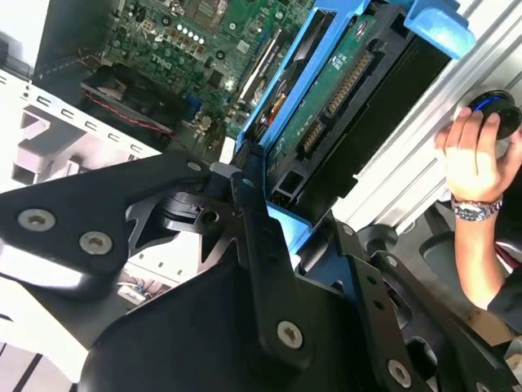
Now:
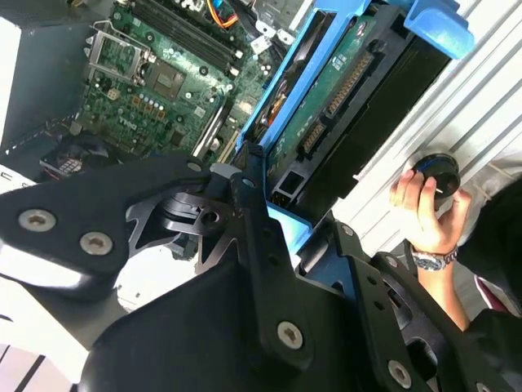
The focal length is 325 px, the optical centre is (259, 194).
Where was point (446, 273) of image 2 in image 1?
[489, 223]
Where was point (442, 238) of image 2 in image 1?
[495, 181]
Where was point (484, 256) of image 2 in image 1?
[510, 216]
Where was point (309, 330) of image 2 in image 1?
on the gripper
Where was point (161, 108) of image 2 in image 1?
[201, 41]
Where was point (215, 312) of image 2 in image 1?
on the gripper
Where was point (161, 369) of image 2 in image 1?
on the gripper
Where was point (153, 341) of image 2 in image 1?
on the gripper
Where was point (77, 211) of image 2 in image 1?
on the gripper
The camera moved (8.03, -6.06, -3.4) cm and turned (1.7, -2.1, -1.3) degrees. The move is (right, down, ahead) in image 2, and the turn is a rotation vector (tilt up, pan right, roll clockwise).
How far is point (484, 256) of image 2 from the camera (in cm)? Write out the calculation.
In image 1: (510, 216)
Lens distortion: small
Corrected for the turn = (510, 216) rotated by (-1.7, 2.1, 1.3) degrees = (530, 233)
Parallax in x = 530 - 484 = 46 px
Pixels from centre = 530 - 259 = 271 px
Depth = (focal length × move right - pixels from centre × move ahead) / parallax = (325 × 8.03 - 271 × (-3.4)) / 46 = (2609.75 - (-921.4)) / 46 = 3531.15 / 46 = 76.8 cm
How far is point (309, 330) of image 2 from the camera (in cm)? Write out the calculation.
In image 1: it moves with the camera, so can't triangulate
Depth by eye ≈ 6.7 cm
